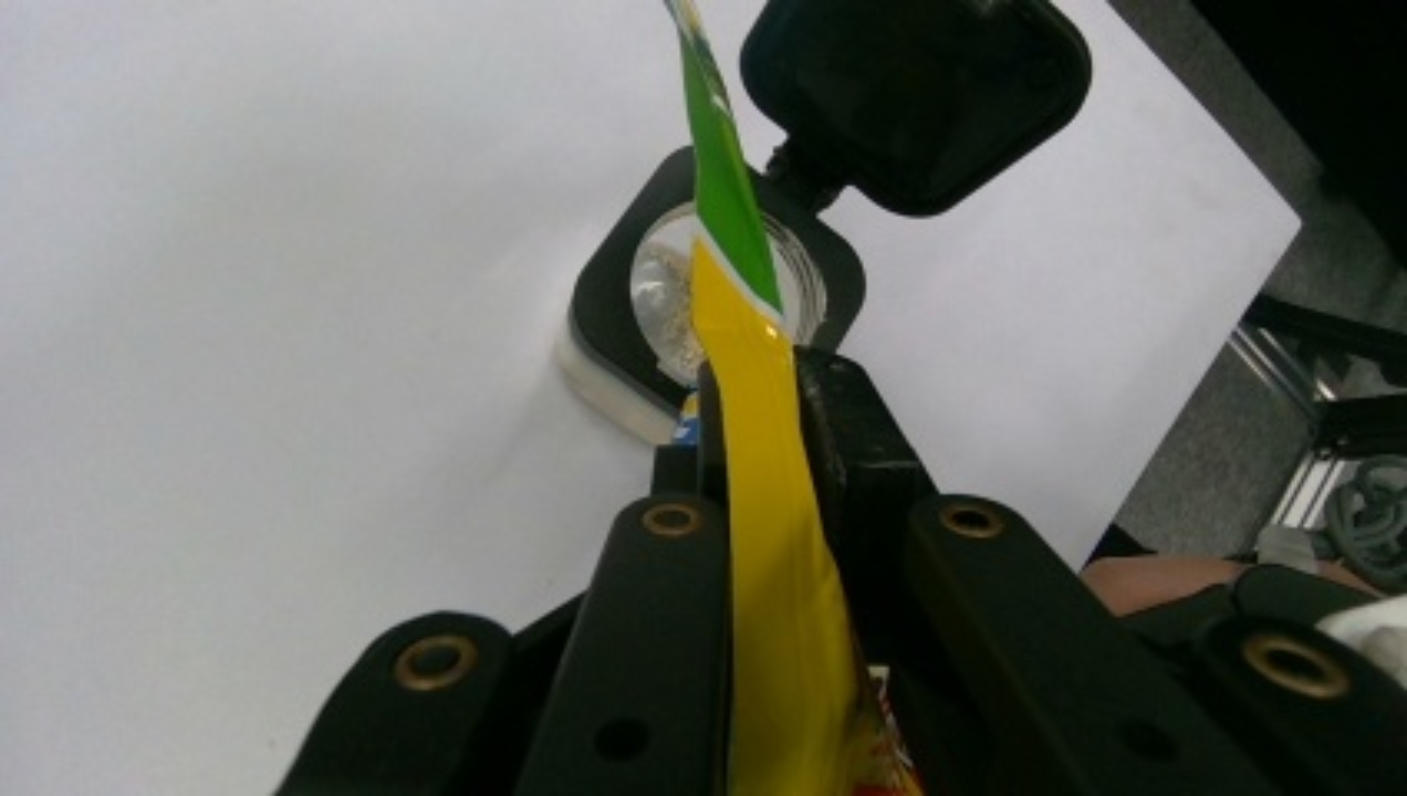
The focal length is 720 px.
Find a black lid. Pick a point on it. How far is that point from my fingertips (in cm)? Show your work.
Where the fingertips would meet: pixel (767, 410), depth ≈ 11.2 cm
Black lid: pixel (917, 91), depth ≈ 17.7 cm
Forward = object depth − fingertip depth = 17.7 − 11.2 = 6.5 cm
Right of the fingertips ≈ 4.3 cm
Down from the fingertips ≈ -7.8 cm
Straight-line distance = √(forward² + right² + down²) = √(6.5² + 4.3² + (-7.8)²) = 11.0 cm
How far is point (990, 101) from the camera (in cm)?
17.0
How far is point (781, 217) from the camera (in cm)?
21.6
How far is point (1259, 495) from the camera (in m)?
1.26
